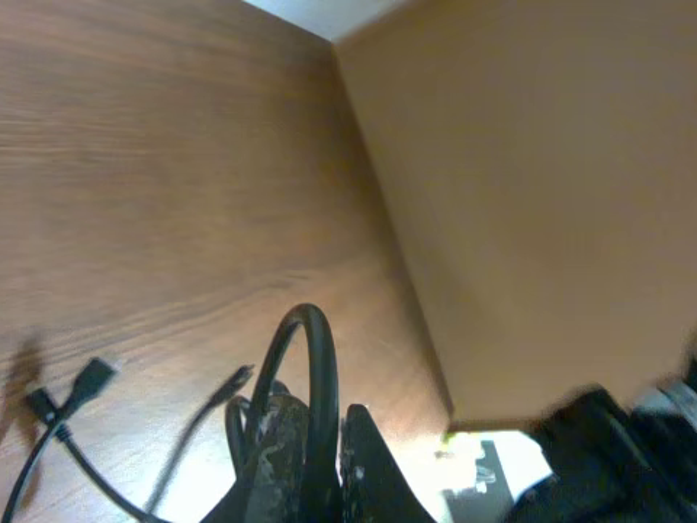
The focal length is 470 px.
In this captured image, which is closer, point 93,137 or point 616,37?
point 93,137

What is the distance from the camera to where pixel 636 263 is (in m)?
0.79

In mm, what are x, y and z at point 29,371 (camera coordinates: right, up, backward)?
(-218, -75, -312)

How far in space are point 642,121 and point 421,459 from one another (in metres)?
0.65

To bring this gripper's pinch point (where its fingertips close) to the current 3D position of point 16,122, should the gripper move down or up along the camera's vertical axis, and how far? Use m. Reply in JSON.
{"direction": "up", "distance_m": 0.141}

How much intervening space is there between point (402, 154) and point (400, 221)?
0.13 metres

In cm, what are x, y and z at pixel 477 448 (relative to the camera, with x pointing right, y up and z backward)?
(71.3, -103.9, -264.2)

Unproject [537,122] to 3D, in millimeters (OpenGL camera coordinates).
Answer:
(327, 240, -825)

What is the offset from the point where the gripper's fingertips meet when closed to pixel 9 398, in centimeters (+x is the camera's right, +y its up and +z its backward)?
(-21.8, -5.6, -20.3)

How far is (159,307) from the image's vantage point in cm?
42.0

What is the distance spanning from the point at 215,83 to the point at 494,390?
29.64 inches

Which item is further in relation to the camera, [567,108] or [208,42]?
[567,108]

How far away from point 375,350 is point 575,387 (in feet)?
1.32

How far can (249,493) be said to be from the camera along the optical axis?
0.06 m

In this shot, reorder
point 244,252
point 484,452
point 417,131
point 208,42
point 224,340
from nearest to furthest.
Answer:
point 224,340
point 244,252
point 208,42
point 417,131
point 484,452

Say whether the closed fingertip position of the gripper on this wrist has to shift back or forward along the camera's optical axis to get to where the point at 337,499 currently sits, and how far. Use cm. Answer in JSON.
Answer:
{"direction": "back", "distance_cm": 1.9}

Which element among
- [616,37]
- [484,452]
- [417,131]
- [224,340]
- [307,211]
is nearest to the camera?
[224,340]

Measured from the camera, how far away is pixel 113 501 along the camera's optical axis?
0.34 m

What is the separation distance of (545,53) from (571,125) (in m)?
0.13

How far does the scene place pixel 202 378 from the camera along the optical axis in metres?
0.44

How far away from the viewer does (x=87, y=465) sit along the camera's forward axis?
0.33 metres

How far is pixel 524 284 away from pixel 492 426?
30.1cm

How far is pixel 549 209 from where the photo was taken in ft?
2.75

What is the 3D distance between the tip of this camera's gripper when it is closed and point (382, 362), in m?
0.68

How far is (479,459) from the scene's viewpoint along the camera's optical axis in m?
2.64

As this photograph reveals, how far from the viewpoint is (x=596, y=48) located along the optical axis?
767 millimetres

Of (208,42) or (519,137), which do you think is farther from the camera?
(519,137)
